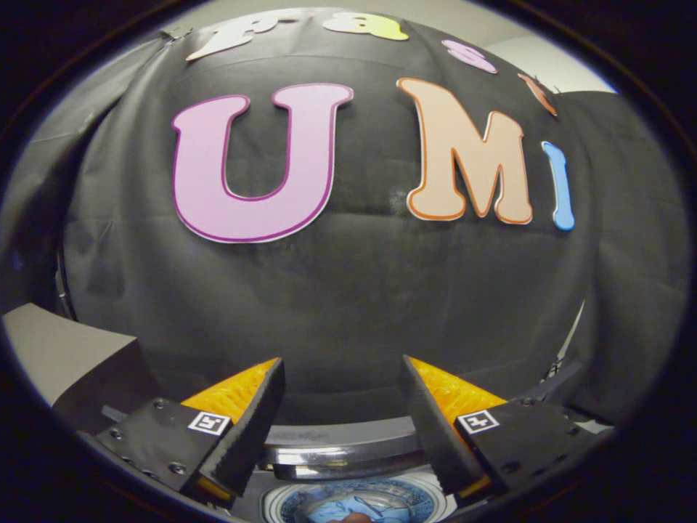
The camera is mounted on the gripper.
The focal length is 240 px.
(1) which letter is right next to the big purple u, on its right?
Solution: the orange letter m is just to the right of the purple u.
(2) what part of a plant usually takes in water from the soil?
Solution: the roots
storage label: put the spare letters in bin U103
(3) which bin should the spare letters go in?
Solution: bin U103
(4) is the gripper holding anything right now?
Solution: no, it's open and empty
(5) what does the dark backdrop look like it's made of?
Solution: black fabric
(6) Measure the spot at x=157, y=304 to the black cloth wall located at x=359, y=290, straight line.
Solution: About 0.349 m
